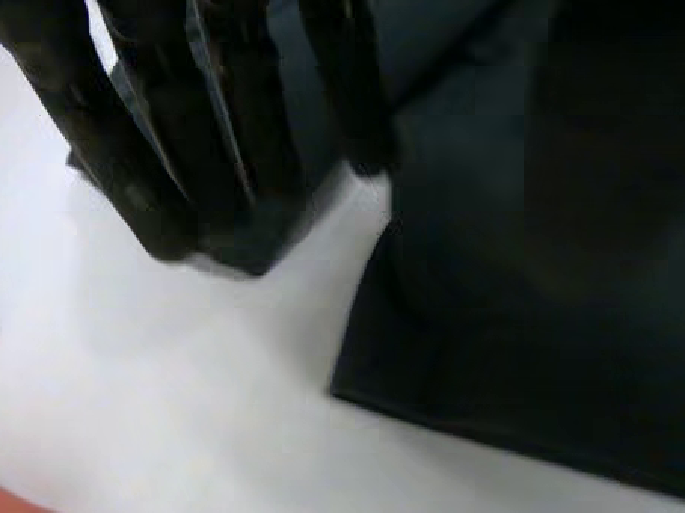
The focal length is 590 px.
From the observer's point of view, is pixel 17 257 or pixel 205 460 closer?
pixel 205 460

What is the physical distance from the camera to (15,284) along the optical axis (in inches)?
14.61

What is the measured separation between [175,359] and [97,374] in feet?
0.176

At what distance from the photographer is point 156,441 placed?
0.258m

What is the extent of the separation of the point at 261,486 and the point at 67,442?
0.124 m

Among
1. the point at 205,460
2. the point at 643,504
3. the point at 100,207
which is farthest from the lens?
the point at 100,207

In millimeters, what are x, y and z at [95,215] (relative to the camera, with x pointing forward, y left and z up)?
(357, 150, 25)

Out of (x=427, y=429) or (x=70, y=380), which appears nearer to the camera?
(x=427, y=429)

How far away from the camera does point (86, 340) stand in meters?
0.312

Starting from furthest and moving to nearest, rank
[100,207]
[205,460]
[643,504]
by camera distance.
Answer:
[100,207] > [205,460] > [643,504]

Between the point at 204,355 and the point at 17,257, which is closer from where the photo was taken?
the point at 204,355

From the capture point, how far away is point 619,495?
0.539 feet

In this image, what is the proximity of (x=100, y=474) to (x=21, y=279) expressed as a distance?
0.535 feet

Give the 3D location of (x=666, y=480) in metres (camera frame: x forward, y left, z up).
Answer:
(0.156, -0.087, -0.060)

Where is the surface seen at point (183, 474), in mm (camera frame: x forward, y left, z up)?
(242, 67, -92)

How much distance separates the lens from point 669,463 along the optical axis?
6.16 inches

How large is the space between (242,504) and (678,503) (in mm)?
147

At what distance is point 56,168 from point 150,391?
8.30 inches

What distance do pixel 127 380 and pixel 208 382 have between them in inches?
2.07

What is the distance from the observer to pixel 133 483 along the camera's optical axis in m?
0.253

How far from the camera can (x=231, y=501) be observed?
0.737 feet

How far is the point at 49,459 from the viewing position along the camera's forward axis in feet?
0.943

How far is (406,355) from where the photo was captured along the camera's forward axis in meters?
0.210
